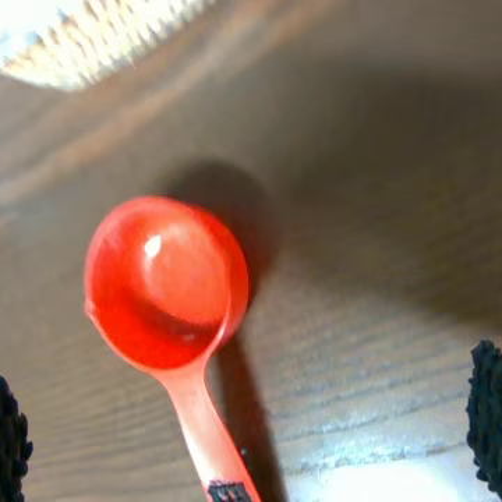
Along the approach axis only, how far from the fingertips to the scoop at column 168, row 283 in cm? No need to be exact. Answer in JSON.
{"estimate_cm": 10}
Is the scoop at column 168, row 283 leftwards compared to the claw? Answer in JSON.
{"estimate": true}
